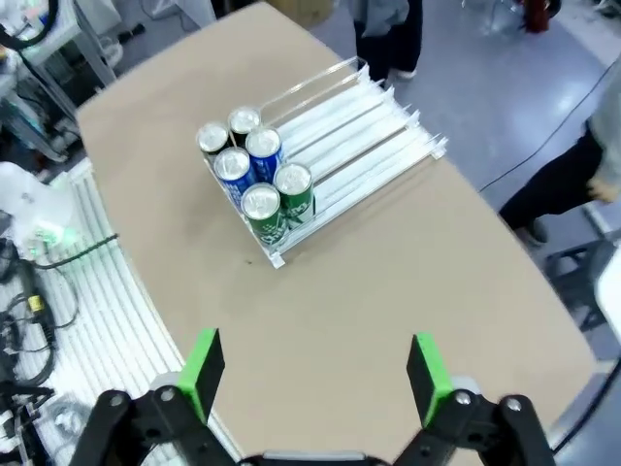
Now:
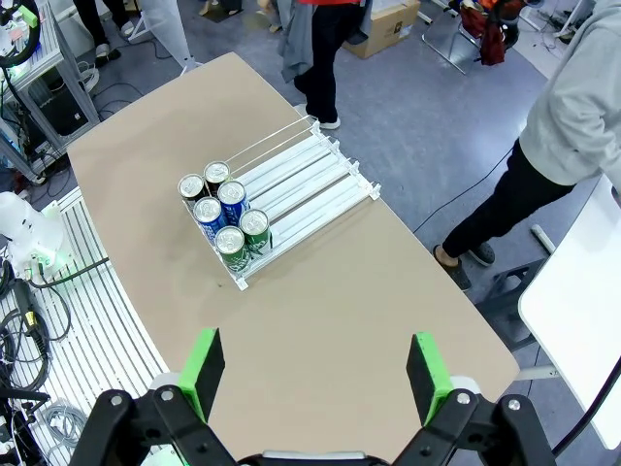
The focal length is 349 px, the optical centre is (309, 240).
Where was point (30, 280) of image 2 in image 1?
[34, 260]
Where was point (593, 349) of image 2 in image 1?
out of view
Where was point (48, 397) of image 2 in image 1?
[52, 392]
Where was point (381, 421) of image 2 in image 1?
hidden
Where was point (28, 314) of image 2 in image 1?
[33, 298]
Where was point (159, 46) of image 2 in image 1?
[185, 17]
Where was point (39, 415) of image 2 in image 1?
[44, 410]
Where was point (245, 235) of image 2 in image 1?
[282, 195]
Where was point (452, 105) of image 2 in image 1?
[498, 73]
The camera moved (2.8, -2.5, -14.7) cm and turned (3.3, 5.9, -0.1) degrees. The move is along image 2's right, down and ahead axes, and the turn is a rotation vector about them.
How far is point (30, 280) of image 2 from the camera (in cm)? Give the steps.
Match in image 1: (34, 260)
Lens distortion: too large to triangulate
Depth ≈ 74.8 cm
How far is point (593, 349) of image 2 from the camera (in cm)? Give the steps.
Match in image 1: out of view, so can't triangulate
Depth ≈ 67.6 cm
